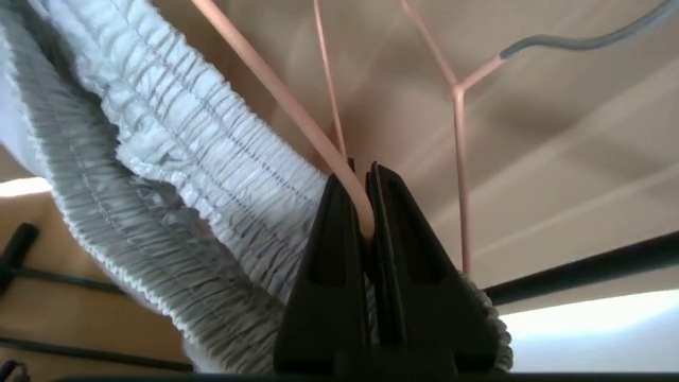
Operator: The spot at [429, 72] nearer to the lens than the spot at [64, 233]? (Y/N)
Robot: Y
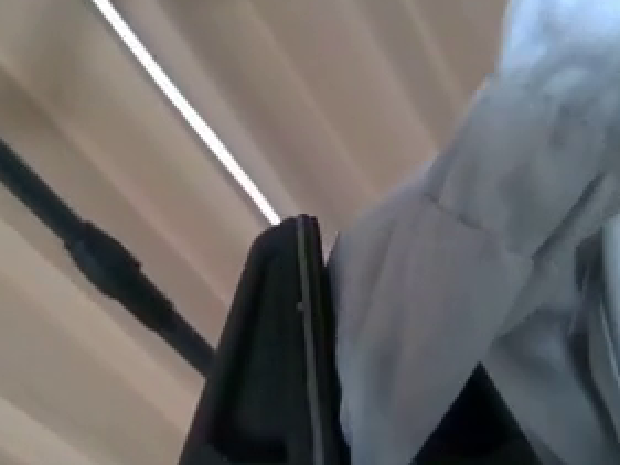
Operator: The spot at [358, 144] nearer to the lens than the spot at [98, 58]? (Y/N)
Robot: N
